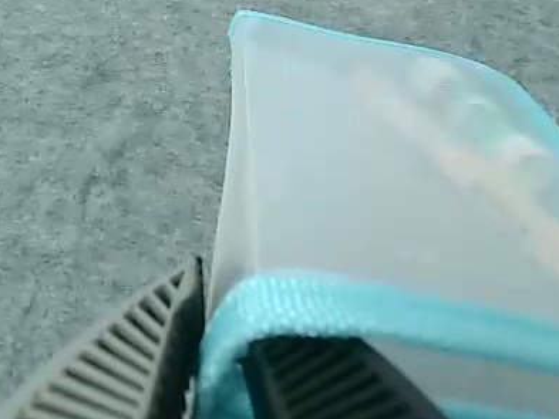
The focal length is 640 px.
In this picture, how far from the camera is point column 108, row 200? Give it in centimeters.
It's 23.2 centimeters away.
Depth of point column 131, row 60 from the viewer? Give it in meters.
Looks like 0.265 meters.
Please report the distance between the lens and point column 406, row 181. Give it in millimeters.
Approximately 195 millimeters.
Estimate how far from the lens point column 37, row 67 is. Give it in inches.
The depth is 10.4 inches.
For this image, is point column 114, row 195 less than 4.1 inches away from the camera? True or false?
False.
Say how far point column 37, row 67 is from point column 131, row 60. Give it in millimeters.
Somewhere around 38 millimeters.
